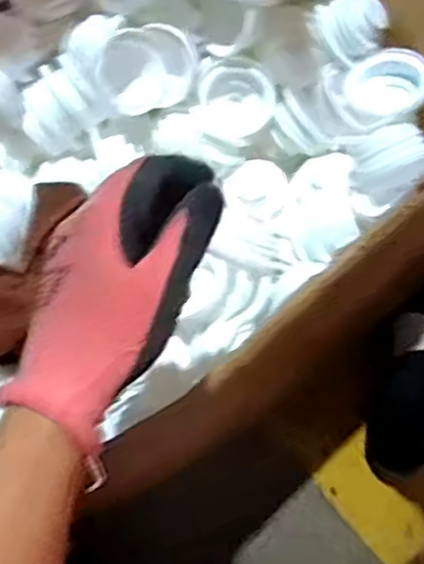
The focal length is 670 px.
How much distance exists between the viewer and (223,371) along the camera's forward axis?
16.09 inches

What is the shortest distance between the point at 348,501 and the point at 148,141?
1.495 ft

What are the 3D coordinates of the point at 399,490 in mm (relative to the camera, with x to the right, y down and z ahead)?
(203, 225, 769)

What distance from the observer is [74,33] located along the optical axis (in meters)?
0.549

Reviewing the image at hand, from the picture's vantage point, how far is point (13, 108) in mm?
543

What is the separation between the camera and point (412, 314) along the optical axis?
0.755 m

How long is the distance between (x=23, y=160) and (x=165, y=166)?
295 mm

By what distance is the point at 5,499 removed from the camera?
0.875 feet

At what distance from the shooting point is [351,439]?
2.569ft

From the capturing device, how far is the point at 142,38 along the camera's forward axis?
57.4cm

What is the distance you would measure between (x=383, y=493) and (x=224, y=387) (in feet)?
1.426

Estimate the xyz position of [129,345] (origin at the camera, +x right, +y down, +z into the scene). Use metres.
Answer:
(-0.036, 0.027, 0.288)

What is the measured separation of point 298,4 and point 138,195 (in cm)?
37.1

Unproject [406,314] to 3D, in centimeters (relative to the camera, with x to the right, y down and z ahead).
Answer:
(21.5, 3.4, 76.5)

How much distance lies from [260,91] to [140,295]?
0.388 metres

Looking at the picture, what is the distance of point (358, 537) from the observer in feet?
2.514

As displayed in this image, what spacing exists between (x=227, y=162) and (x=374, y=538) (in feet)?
1.450

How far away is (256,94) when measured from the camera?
0.637 m
